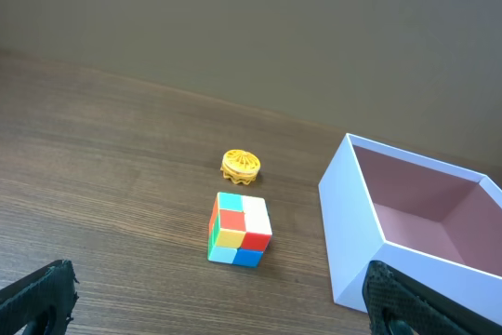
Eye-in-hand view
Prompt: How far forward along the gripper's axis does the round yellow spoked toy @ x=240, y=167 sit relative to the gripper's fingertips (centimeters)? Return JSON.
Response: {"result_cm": 28.4}

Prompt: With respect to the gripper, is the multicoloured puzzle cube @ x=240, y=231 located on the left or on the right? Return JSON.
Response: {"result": "right"}

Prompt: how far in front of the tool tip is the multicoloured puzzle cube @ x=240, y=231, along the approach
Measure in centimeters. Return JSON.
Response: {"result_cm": 14.8}

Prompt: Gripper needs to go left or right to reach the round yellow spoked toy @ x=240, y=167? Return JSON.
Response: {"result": "right"}

